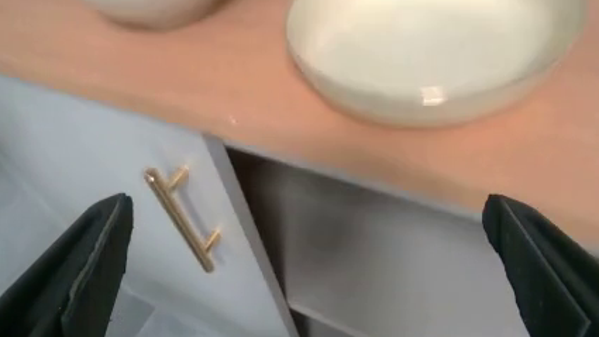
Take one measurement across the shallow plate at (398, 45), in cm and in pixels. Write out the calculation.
Actual size ≈ 14.4 cm
Opposite edges: (289, 45), (570, 45)
Size in pixels = 570 - 289 = 281 px
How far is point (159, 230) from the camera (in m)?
0.543
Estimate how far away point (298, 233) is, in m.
0.655
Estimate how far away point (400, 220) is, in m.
0.643
